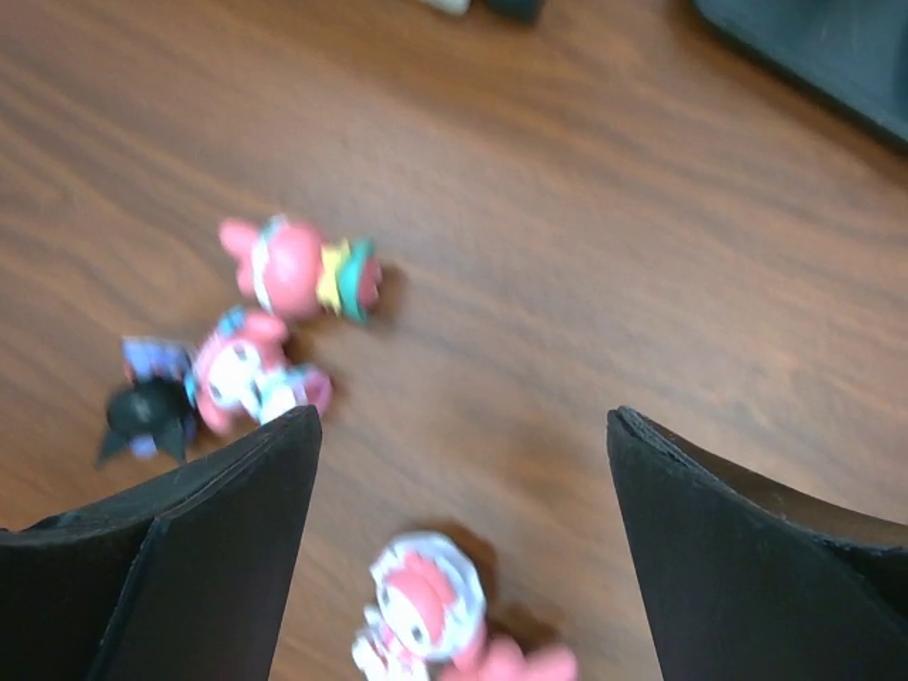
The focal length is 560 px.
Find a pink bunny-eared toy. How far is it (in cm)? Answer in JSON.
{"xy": [301, 275], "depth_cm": 24.4}
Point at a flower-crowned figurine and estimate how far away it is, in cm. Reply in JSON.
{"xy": [427, 620], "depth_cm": 22.0}
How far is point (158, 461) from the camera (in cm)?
28.6
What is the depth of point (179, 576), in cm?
7.7
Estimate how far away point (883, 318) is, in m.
0.240
